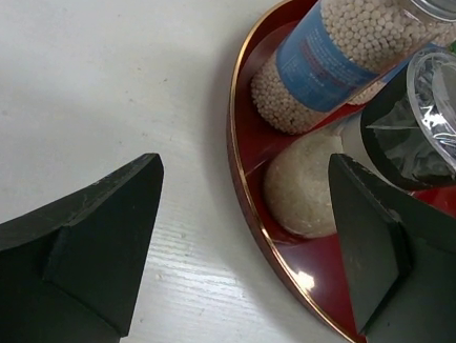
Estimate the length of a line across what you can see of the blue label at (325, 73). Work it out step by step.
Actual size ≈ 5.2 cm
Opposite edges: (293, 32), (346, 100)
Apparent size = √((346 - 293)² + (100 - 32)²) = 86 px
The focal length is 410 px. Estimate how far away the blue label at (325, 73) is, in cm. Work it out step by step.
Depth = focal length · actual size / apparent size = 410 · 5.2 / 86 = 24.8 cm
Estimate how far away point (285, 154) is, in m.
0.258
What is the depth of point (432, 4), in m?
0.183
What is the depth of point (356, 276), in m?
0.109
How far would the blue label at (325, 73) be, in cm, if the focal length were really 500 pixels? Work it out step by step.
Depth = focal length · actual size / apparent size = 500 · 5.2 / 86 = 30.2 cm
